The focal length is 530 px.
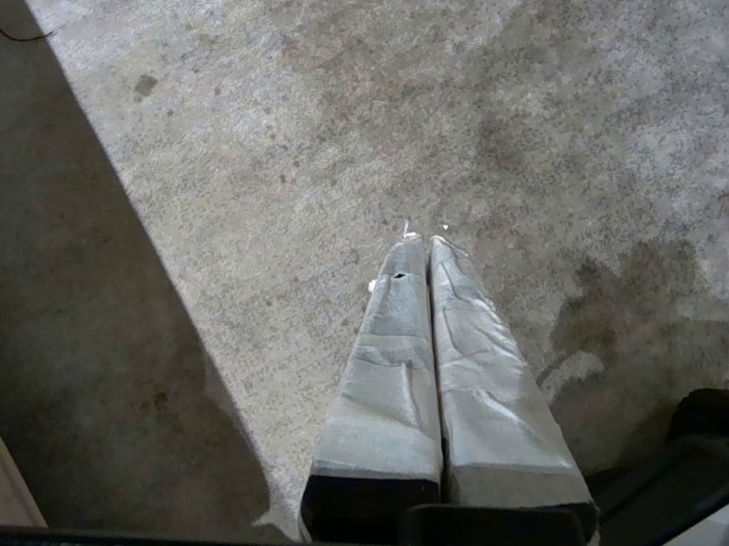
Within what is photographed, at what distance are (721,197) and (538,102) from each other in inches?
8.35

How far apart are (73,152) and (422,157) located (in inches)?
14.21

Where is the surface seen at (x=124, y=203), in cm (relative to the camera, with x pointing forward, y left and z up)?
(55.3, 25.0, 7.2)

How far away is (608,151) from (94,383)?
23.21 inches

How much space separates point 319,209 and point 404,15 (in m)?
0.214

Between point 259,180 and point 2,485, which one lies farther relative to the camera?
point 259,180

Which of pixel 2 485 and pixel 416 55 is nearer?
pixel 2 485

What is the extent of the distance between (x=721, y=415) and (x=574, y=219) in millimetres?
224

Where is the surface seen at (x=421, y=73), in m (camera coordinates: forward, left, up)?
(0.535, -0.057, 0.203)

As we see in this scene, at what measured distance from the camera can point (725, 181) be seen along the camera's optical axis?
20.91 inches

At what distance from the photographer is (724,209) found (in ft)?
1.748

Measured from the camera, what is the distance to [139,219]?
21.77 inches

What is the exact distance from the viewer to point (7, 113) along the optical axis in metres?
0.551

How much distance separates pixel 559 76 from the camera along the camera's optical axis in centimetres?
53.1

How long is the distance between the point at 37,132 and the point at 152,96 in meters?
0.127

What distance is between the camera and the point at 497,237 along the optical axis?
1.780 feet

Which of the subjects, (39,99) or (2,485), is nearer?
(2,485)

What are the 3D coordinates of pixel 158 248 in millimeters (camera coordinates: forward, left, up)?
(554, 215, 25)

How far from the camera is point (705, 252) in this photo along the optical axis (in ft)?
1.759

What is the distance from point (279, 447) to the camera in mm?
562

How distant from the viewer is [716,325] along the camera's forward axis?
0.540 m
